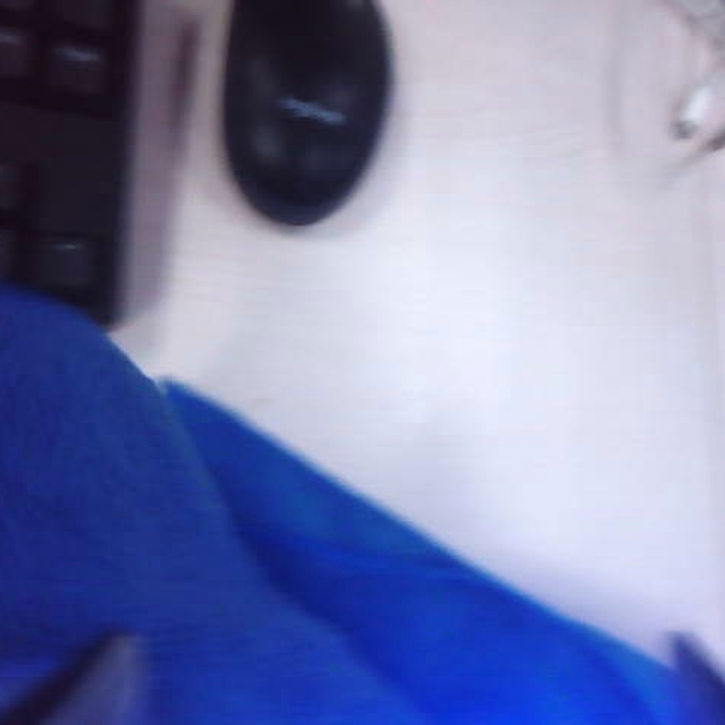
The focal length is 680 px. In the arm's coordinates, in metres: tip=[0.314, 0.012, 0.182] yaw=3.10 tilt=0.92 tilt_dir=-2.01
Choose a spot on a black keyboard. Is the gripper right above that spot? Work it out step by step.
Black keyboard: pixel (49, 61)
Spot straight below the gripper: (216, 608)
Error right in the picture ≈ -0.073 m
Error up in the picture ≈ 0.148 m
Picture right, in the arm's axes = (cos(yaw), sin(yaw)) = (cos(3.10), sin(3.10)) = (-0.999, 0.042)
Picture up, in the arm's axes = (-sin(yaw), cos(yaw)) = (-0.042, -0.999)
Move = error right × picture right + error up × picture up = -0.073 × (-0.999, 0.042) + 0.148 × (-0.042, -0.999) = (0.067, -0.151) m
Goal = tip + move = (0.314, 0.012) + (0.067, -0.151) = (0.381, -0.139) m
Distance to move = √(0.067² + (-0.151)²) = 0.165 m
Lined up (within 0.02 m)? 0.165 ≥ 0.02, so no
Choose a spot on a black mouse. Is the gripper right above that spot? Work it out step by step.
Black mouse: pixel (307, 76)
Spot straight below the gripper: (216, 608)
Error right in the picture ≈ 0.000 m
Error up in the picture ≈ 0.174 m
Picture right, in the arm's axes = (cos(yaw), sin(yaw)) = (cos(3.10), sin(3.10)) = (-0.999, 0.042)
Picture up, in the arm's axes = (-sin(yaw), cos(yaw)) = (-0.042, -0.999)
Move = error right × picture right + error up × picture up = 0.000 × (-0.999, 0.042) + 0.174 × (-0.042, -0.999) = (-0.007, -0.174) m
Goal = tip + move = (0.314, 0.012) + (-0.007, -0.174) = (0.307, -0.162) m
Distance to move = √((-0.007)² + (-0.174)²) = 0.174 m
Lined up (within 0.02 m)? 0.174 ≥ 0.02, so no
